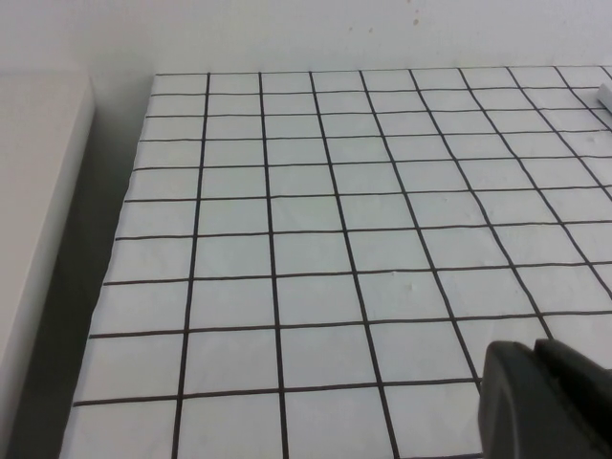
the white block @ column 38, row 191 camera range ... 416 millimetres
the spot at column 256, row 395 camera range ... 289 millimetres
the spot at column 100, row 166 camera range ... 628 millimetres
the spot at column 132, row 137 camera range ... 606 millimetres
